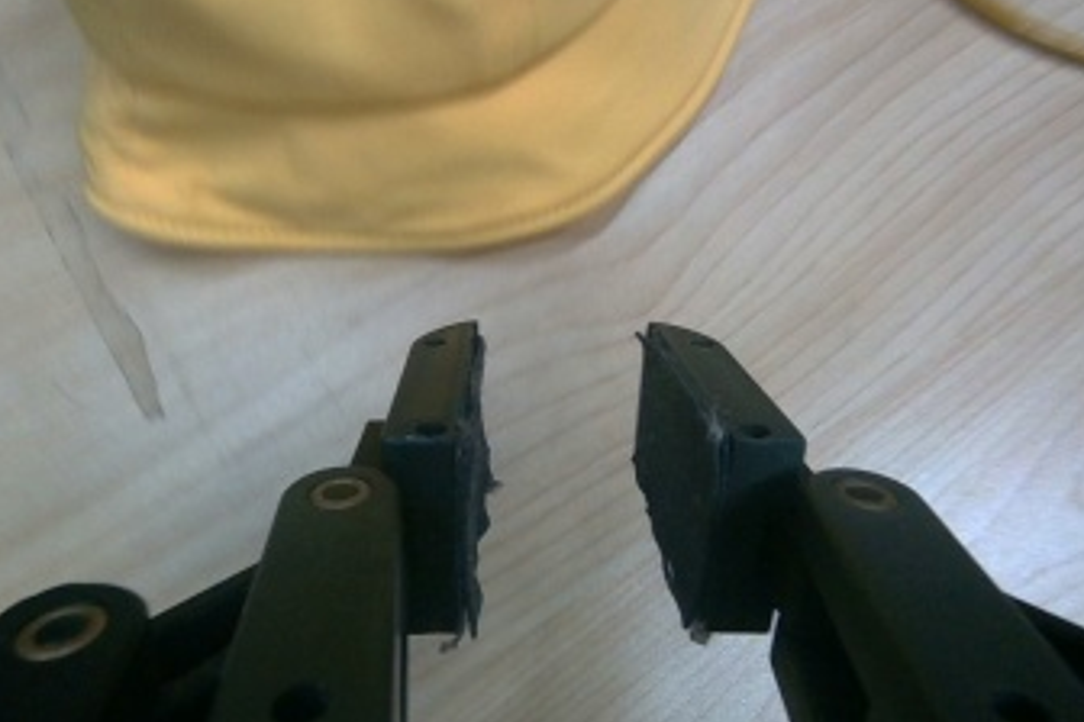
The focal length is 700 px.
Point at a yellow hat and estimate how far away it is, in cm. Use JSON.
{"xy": [411, 120], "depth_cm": 15.5}
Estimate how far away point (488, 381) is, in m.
0.18
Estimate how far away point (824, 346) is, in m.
0.18
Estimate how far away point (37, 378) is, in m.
0.18
